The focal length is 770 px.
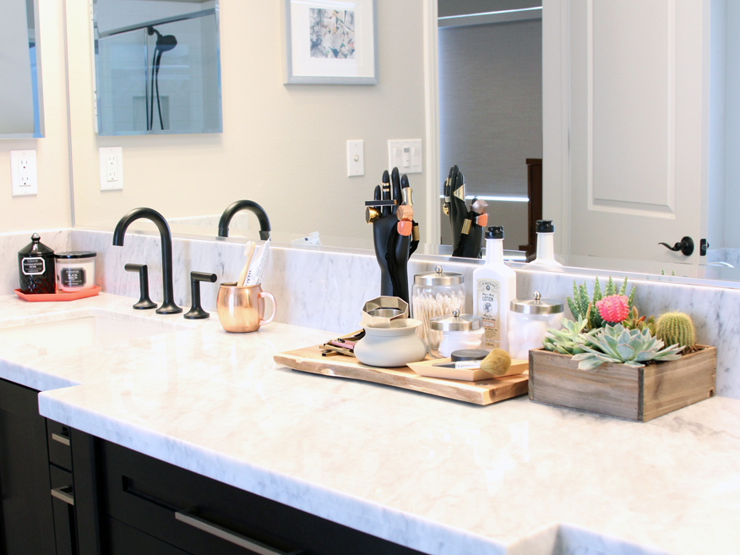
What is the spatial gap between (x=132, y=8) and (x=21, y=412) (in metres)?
1.25

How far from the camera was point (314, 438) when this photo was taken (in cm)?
105

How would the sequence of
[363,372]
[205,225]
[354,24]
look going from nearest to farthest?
[363,372] < [354,24] < [205,225]

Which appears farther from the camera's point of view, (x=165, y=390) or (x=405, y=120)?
(x=405, y=120)

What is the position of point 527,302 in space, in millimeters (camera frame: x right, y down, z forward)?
(264, 43, 1297)

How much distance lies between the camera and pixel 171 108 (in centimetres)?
221

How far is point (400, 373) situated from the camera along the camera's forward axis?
4.25 ft

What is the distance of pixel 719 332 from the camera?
120cm

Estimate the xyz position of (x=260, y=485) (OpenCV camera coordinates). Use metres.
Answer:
(-0.14, 0.26, 0.97)

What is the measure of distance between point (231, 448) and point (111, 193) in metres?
1.54

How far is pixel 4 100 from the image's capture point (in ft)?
7.33

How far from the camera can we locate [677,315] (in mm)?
1171

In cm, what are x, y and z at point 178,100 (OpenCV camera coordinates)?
(-54, -50, 219)

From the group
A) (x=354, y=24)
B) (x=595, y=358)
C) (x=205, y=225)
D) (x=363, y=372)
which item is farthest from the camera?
(x=205, y=225)

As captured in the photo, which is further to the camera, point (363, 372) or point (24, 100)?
point (24, 100)

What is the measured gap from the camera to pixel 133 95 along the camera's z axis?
227cm

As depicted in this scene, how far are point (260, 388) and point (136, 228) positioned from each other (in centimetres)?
122

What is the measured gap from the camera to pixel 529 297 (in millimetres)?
1417

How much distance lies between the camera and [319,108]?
1.81m

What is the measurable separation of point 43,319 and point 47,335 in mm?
44

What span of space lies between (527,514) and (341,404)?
0.45 metres

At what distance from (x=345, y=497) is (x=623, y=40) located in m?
0.78

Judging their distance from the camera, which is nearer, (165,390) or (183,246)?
(165,390)
